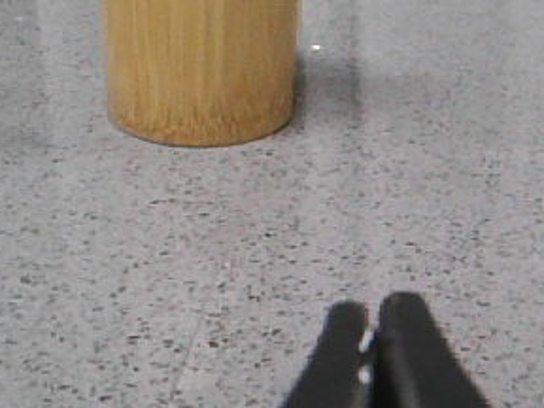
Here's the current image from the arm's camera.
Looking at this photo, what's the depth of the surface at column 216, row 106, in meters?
roughly 0.369 meters
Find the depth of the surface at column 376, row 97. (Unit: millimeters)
roughly 430 millimeters
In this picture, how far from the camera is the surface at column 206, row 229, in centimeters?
roughly 32.2 centimeters
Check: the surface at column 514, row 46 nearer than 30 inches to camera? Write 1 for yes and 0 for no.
1
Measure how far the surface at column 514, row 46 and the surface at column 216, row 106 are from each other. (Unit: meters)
roughly 0.213 meters
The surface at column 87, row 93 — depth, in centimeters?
roughly 42.1 centimeters
